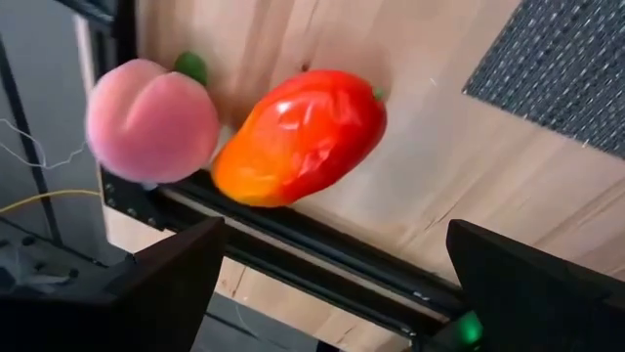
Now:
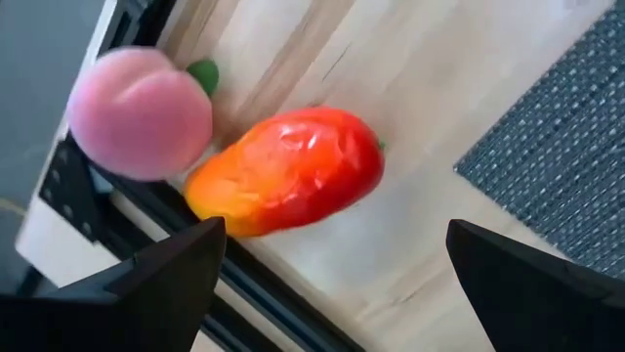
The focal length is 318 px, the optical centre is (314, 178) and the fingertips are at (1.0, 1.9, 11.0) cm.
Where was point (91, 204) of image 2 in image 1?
[146, 203]
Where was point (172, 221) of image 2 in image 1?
[217, 202]
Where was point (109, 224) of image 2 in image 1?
[167, 213]
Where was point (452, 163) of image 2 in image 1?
[461, 87]
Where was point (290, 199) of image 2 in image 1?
[304, 173]
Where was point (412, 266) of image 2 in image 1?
[442, 188]
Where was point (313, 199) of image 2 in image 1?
[325, 167]
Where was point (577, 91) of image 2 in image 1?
out of view
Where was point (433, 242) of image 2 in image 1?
[458, 165]
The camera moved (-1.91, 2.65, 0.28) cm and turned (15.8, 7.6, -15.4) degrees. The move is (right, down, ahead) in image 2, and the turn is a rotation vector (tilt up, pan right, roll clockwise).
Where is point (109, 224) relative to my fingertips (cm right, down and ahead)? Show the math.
In image 1: (167, 213)
Lens distortion: small
Without the rotation = (167, 213) rotated by (-15.8, -7.6, 15.4) degrees = (85, 259)
Shift in y = 259 - 224 = 35 px
Pixels from centre = 259 - 178 = 81 px
Depth = (focal length * move down - pixels from centre * move ahead) / shift = (318 * 2.65 - 81 * 0.28) / 35 = (842.7 - 22.68) / 35 = 820.02 / 35 = 23.4 cm
Right of the camera ≈ -15.3 cm
Down from the camera ≈ 3.4 cm
From the fingertips = (right, down, depth) - fingertips = (-15.3, 3.4, 23.4) - (1.0, 1.9, 11.0) = (-16.3, 1.5, 12.4) cm
If I closed now, would that point be between the fingertips? no
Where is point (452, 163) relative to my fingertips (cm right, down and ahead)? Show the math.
In image 1: (461, 87)
Lens distortion: small
Without the rotation = (461, 87) rotated by (-15.8, -7.6, 15.4) degrees = (416, 212)
Shift in y = 212 - 163 = 49 px
Pixels from centre = 212 - 178 = 34 px
Depth = (focal length * move down - pixels from centre * move ahead) / shift = (318 * 2.65 - 34 * 0.28) / 49 = (842.7 - 9.52) / 49 = 833.18 / 49 = 17.0 cm
Right of the camera = (x - centre x) * depth / focal length = (452 - 314) * 17.0 / 318 = 7.4 cm
Down from the camera = (y - centre y) * depth / focal length = (163 - 178) * 17.0 / 318 = -0.8 cm
From the fingertips = (right, down, depth) - fingertips = (7.4, -0.8, 17.0) - (1.0, 1.9, 11.0) = (6.4, -2.7, 6.0) cm
If I closed now, would that point be between the fingertips? no
